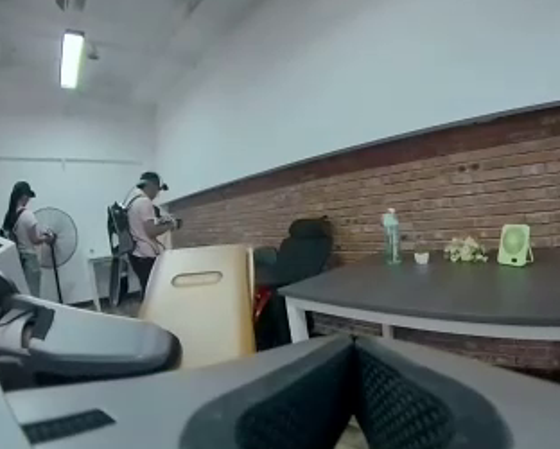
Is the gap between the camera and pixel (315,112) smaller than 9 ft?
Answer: yes
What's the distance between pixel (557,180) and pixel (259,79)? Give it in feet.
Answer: roughly 7.5 ft
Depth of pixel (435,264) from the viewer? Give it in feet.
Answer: roughly 3.4 ft
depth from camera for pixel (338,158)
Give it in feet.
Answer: roughly 5.9 ft
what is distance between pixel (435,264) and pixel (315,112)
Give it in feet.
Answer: roughly 4.2 ft
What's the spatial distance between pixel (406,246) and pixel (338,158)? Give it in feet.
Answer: roughly 2.5 ft
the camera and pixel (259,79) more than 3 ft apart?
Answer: yes
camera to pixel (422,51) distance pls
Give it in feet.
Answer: roughly 3.7 ft
